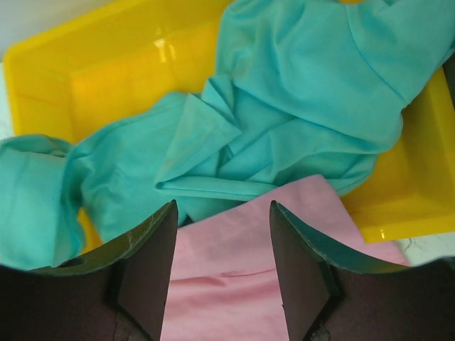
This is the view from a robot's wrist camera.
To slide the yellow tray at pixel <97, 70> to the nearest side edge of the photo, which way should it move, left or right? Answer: left
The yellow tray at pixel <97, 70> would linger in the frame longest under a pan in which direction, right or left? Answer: left
